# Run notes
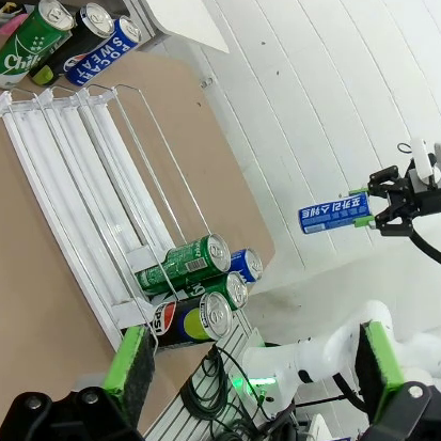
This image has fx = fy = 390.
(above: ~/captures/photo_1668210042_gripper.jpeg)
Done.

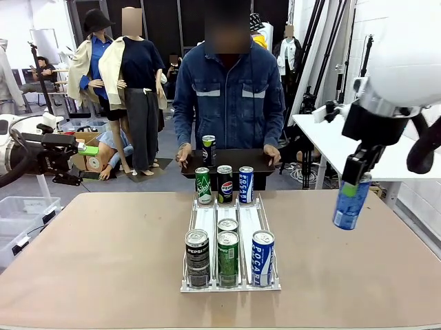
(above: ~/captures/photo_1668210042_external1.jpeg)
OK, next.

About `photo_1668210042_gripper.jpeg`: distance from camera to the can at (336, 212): 65.2 centimeters.
